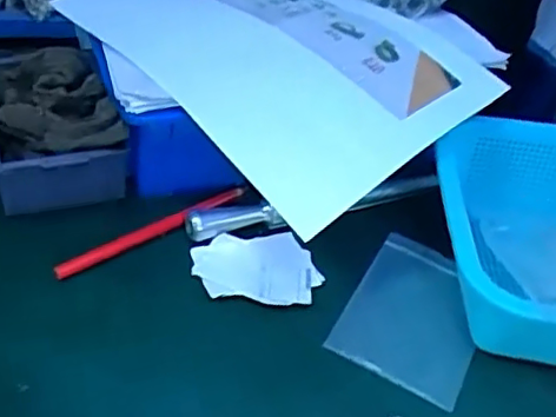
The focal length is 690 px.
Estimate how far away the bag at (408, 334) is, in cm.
44.8
